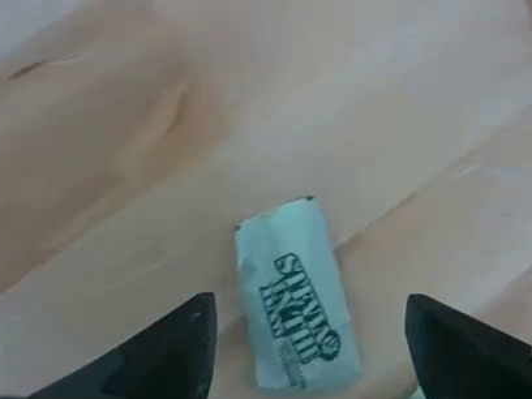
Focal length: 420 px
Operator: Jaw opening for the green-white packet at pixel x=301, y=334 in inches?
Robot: 1.1 inches
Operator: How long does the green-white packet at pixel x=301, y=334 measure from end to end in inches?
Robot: 2.1 inches
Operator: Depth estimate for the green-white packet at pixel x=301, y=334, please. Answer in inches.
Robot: 4.7 inches
